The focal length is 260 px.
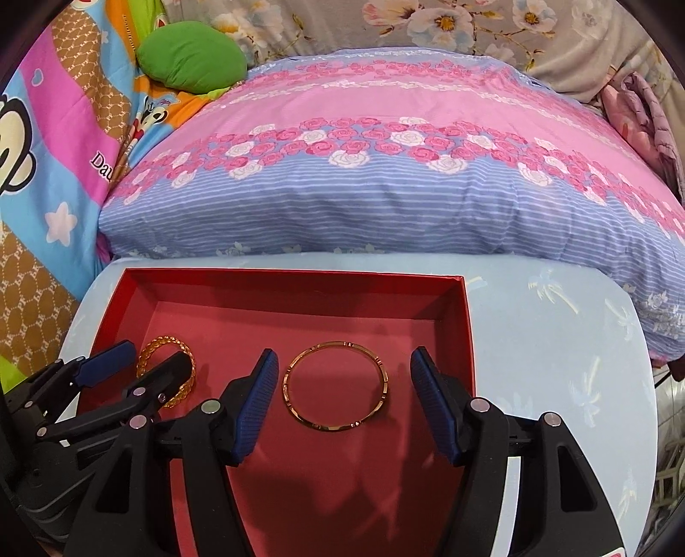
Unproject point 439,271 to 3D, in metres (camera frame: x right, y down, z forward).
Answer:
(0.071, -0.012, 0.188)

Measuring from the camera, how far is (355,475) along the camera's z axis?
0.120m

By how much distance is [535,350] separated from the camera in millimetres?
143

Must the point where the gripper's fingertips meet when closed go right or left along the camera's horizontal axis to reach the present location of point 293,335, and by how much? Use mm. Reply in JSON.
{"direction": "left", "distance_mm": 34}

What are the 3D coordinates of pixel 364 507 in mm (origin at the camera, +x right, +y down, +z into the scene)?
(12, 120, 108)

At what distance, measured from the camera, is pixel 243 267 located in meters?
0.216

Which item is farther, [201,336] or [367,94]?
[367,94]

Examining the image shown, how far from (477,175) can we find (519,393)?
0.179 meters

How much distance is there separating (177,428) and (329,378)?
9.9 cm

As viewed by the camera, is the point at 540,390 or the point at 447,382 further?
the point at 540,390

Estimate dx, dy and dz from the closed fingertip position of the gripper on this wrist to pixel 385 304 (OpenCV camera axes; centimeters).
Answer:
(2.4, -2.7, 2.8)

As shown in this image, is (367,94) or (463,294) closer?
(463,294)

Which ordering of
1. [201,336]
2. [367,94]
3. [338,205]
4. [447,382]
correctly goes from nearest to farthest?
[447,382], [201,336], [338,205], [367,94]

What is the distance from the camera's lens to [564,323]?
0.489 ft

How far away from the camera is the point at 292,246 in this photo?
9.94 inches

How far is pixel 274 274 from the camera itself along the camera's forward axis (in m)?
0.147

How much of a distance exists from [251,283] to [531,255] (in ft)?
0.779

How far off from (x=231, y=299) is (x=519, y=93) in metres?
0.732

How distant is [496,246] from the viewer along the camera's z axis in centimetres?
20.7

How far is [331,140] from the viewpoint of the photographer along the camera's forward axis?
10.00 inches

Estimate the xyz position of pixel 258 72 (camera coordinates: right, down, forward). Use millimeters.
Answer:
(-271, -686, 601)

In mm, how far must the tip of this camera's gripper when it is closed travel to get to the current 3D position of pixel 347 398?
32

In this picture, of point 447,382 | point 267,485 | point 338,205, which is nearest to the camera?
point 447,382

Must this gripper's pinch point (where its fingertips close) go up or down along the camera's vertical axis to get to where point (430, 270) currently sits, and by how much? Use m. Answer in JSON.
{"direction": "up", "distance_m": 0.050}

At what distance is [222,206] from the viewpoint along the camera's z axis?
232mm

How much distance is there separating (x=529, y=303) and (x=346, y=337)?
0.453ft

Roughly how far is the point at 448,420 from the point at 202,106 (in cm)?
71.0
